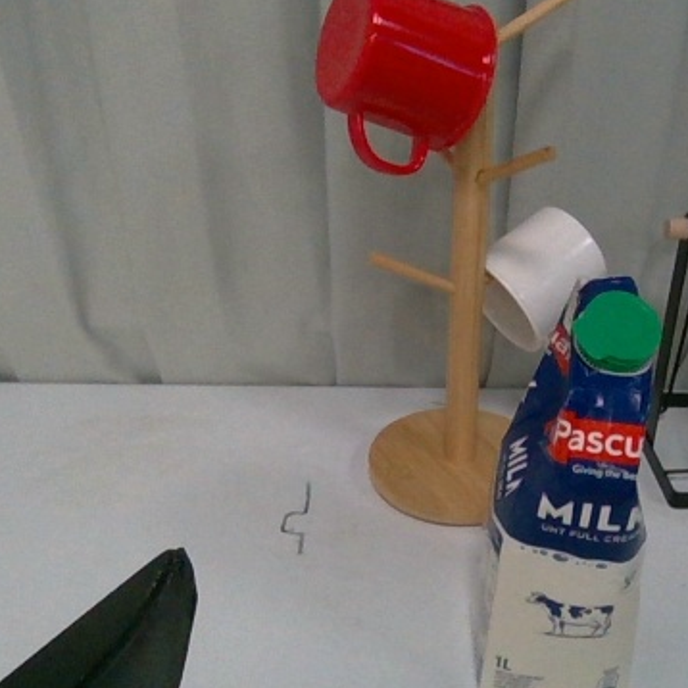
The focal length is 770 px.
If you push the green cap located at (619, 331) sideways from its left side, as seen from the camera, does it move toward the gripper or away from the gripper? Away from the gripper.
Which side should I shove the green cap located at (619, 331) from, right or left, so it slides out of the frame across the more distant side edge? Right.
